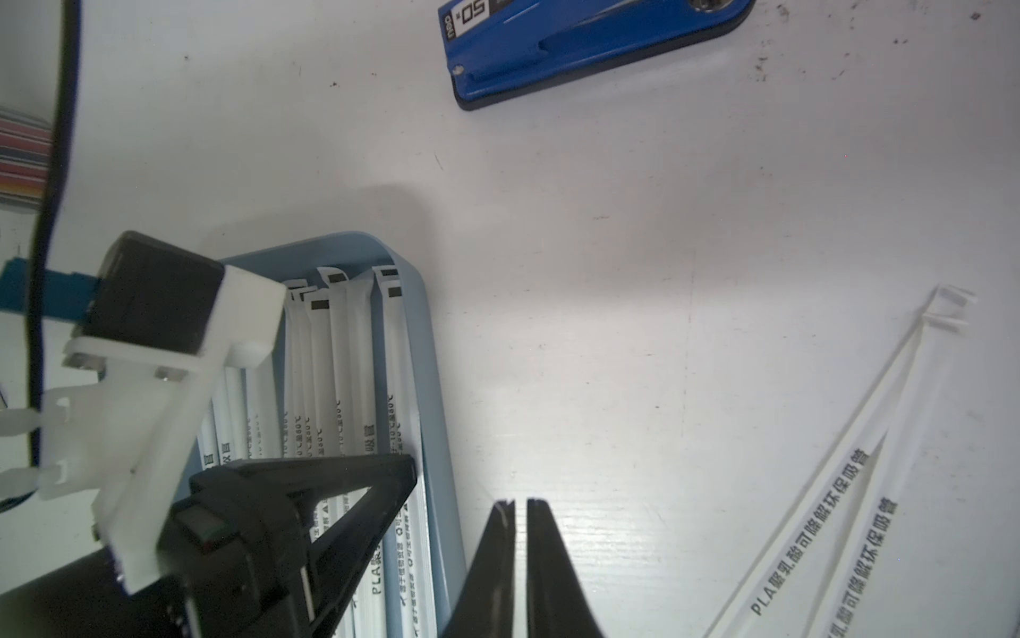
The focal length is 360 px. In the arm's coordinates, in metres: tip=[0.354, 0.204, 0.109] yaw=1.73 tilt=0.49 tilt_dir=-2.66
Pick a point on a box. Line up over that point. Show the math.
Box: at (434, 426)
Going straight down, the gripper lands at: (541, 418)
Gap right in the image ≈ -0.058 m
Gap up in the image ≈ -0.005 m
Image right, in the arm's axes = (cos(yaw), sin(yaw)) = (cos(1.73), sin(1.73)) = (-0.159, 0.987)
Image up, in the arm's axes = (-sin(yaw), cos(yaw)) = (-0.987, -0.159)
Move = gap right × image right + gap up × image up = -0.058 × (-0.159, 0.987) + (-0.005) × (-0.987, -0.159) = (0.014, -0.056) m
Target = tip + move = (0.354, 0.204) + (0.014, -0.056) = (0.368, 0.148) m
Length of the move = √(0.014² + (-0.056)²) = 0.058 m
Already lined up (within 0.02 m)? 0.058 ≥ 0.02, so no
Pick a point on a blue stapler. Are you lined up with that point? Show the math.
Blue stapler: at (579, 44)
Going straight down, the gripper lands at: (541, 418)
Gap right in the image ≈ 0.018 m
Gap up in the image ≈ 0.177 m
Image right, in the arm's axes = (cos(yaw), sin(yaw)) = (cos(1.73), sin(1.73)) = (-0.159, 0.987)
Image up, in the arm's axes = (-sin(yaw), cos(yaw)) = (-0.987, -0.159)
Move = gap right × image right + gap up × image up = 0.018 × (-0.159, 0.987) + 0.177 × (-0.987, -0.159) = (-0.178, -0.010) m
Target = tip + move = (0.354, 0.204) + (-0.178, -0.010) = (0.176, 0.194) m
Length of the move = √((-0.178)² + (-0.010)²) = 0.178 m
Lined up (within 0.02 m)? 0.178 ≥ 0.02, so no
